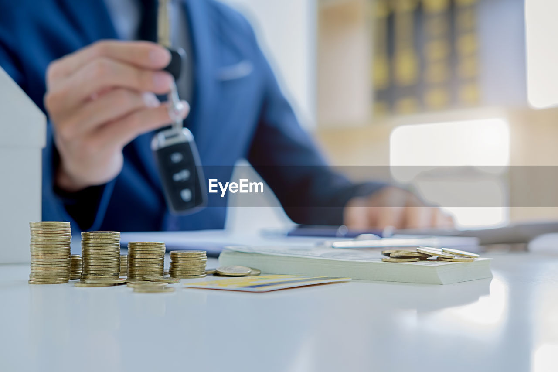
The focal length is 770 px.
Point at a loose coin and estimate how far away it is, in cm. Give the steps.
Location: (106, 281)
Edge pixels: (85, 281), (125, 281)
Apparent span = 125 - 85 = 40 px
True span ≈ 2.1 cm
Distance = focal length · true span / apparent span = 770 · 2.1 / 40 = 40.4 cm
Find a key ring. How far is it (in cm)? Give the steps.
Location: (175, 107)
Edge pixels: (172, 83), (178, 130)
Apparent span = √((178 - 172)² + (130 - 83)²) = 47 px
True span ≈ 4.4 cm
Distance = focal length · true span / apparent span = 770 · 4.4 / 47 = 72.1 cm
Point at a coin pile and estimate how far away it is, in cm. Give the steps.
Location: (428, 254)
Edge pixels: (382, 254), (478, 254)
Apparent span = 478 - 382 = 96 px
True span ≈ 5.1 cm
Distance = focal length · true span / apparent span = 770 · 5.1 / 96 = 40.9 cm
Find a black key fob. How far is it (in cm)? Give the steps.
Location: (180, 170)
Edge pixels: (169, 129), (190, 212)
Apparent span = √((190 - 169)² + (212 - 129)²) = 86 px
True span ≈ 7.6 cm
Distance = focal length · true span / apparent span = 770 · 7.6 / 86 = 68.0 cm
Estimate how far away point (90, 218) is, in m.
0.820
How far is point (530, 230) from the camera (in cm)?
60.6
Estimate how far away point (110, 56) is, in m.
0.665
